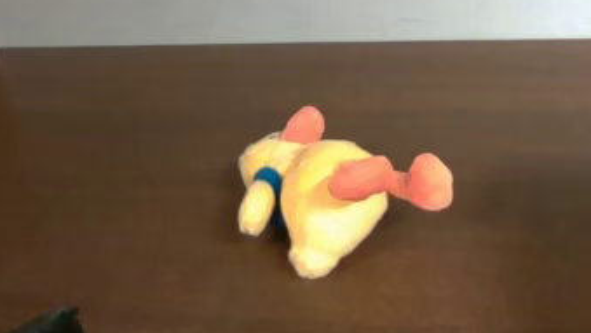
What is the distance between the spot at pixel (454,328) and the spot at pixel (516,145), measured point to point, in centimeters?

18 centimeters.

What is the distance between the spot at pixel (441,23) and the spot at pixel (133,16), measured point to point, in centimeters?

35 centimeters.

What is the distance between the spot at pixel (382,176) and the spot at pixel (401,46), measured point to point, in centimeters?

33 centimeters.

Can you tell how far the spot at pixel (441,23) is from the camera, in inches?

23 inches.

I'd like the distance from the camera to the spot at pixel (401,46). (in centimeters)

60 centimeters.

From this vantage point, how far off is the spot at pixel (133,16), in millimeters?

659 millimeters.

